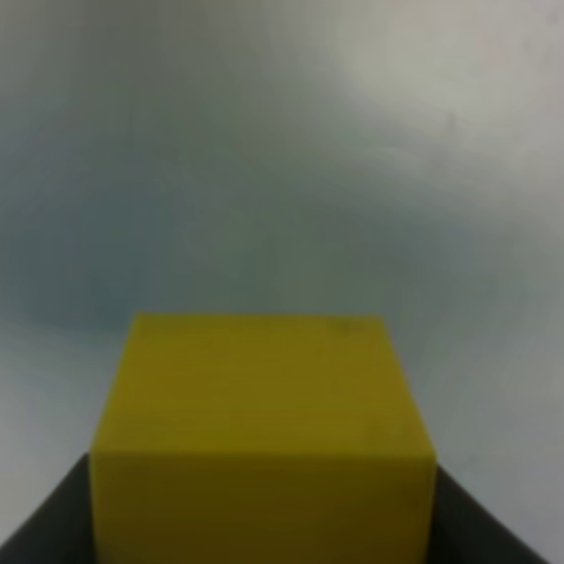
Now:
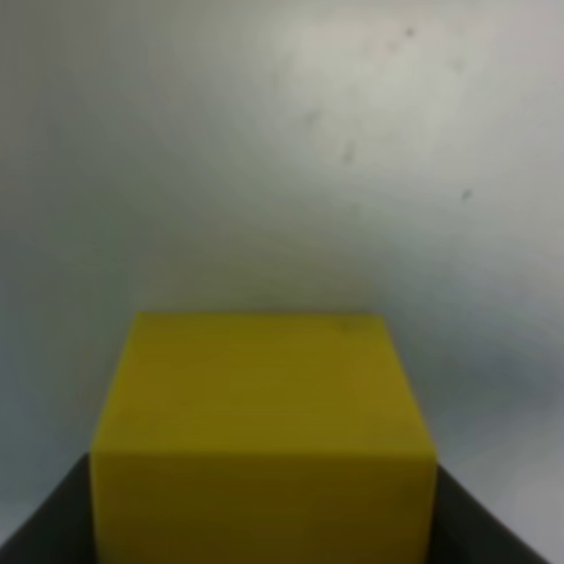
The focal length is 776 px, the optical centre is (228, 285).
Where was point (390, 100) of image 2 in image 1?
out of view
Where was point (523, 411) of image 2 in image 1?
out of view
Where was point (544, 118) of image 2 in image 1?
out of view
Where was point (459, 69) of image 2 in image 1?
out of view
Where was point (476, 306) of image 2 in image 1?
out of view
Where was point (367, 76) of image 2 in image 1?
out of view
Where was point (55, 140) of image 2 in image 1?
out of view
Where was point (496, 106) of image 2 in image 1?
out of view
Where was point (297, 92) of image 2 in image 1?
out of view
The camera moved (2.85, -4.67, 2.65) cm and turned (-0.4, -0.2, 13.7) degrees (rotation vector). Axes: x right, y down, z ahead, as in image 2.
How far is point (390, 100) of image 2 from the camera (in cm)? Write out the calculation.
Same point in image 1: out of view, so can't triangulate
Depth ≈ 11.9 cm
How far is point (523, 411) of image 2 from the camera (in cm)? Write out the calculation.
Same point in image 1: out of view, so can't triangulate
Depth ≈ 14.5 cm
